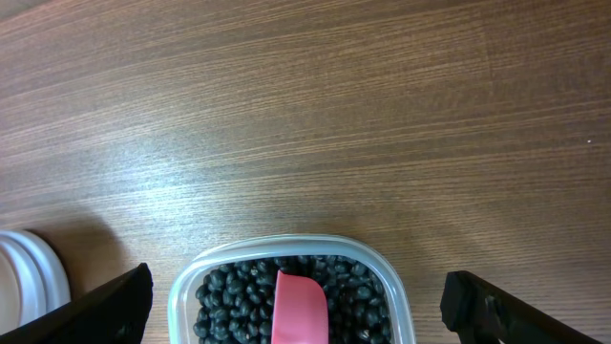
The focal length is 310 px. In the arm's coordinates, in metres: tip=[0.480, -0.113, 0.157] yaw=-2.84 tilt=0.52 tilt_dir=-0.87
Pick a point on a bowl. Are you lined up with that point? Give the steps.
Bowl: at (291, 244)
Going straight down, the gripper lands at: (337, 235)
Error right in the picture ≈ -0.028 m
Error up in the picture ≈ -0.006 m
Picture right, in the arm's axes = (cos(yaw), sin(yaw)) = (cos(-2.84), sin(-2.84)) = (-0.955, -0.297)
Picture up, in the arm's axes = (-sin(yaw), cos(yaw)) = (0.297, -0.955)
Move = error right × picture right + error up × picture up = -0.028 × (-0.955, -0.297) + (-0.006) × (0.297, -0.955) = (0.025, 0.014) m
Goal = tip + move = (0.480, -0.113) + (0.025, 0.014) = (0.505, -0.099) m
Length of the move = √(0.025² + 0.014²) = 0.029 m
Lined up (within 0.02 m)? 0.029 ≥ 0.02, so no
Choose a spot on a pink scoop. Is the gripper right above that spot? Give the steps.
Pink scoop: at (300, 328)
Going straight down, the gripper lands at: (337, 235)
Error right in the picture ≈ -0.020 m
Error up in the picture ≈ -0.055 m
Picture right, in the arm's axes = (cos(yaw), sin(yaw)) = (cos(-2.84), sin(-2.84)) = (-0.955, -0.297)
Picture up, in the arm's axes = (-sin(yaw), cos(yaw)) = (0.297, -0.955)
Move = error right × picture right + error up × picture up = -0.020 × (-0.955, -0.297) + (-0.055) × (0.297, -0.955) = (0.003, 0.058) m
Goal = tip + move = (0.480, -0.113) + (0.003, 0.058) = (0.483, -0.055) m
Length of the move = √(0.003² + 0.058²) = 0.058 m
Lined up (within 0.02 m)? 0.058 ≥ 0.02, so no
